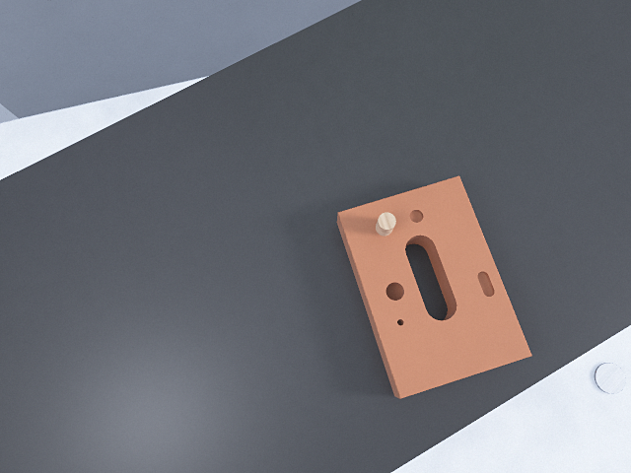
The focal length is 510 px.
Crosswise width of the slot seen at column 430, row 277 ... 0.021m
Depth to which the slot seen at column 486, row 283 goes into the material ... 0.004m
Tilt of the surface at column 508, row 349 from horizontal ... 0 degrees
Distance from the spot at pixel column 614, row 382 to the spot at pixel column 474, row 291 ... 0.116m
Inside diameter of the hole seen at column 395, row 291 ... 0.012m
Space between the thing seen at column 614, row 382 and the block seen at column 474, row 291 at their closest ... 0.052m
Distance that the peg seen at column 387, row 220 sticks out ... 0.017m
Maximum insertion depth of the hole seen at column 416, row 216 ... 0.004m
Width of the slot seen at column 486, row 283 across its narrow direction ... 0.007m
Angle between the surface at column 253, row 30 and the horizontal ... 90 degrees
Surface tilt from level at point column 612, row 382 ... 0 degrees
